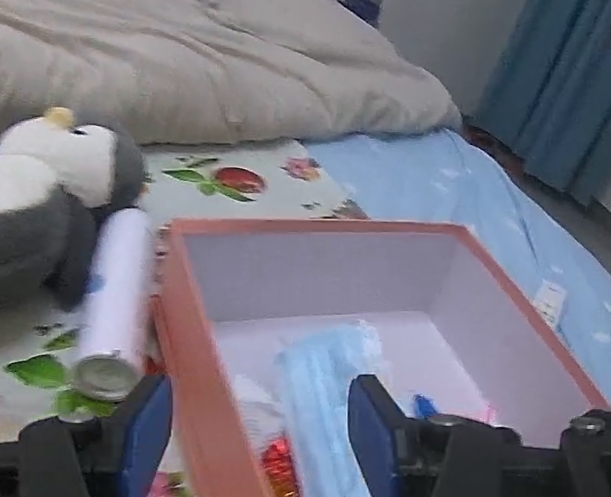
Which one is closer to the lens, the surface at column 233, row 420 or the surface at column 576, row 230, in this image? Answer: the surface at column 233, row 420
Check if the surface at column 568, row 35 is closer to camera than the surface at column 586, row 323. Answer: no
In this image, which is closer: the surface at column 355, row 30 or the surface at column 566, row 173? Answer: the surface at column 355, row 30
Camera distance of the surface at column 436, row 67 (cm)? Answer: 238 centimeters
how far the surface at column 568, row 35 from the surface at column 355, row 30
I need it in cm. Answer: 150 centimeters
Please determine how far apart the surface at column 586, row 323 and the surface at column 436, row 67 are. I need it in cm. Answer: 177 centimeters
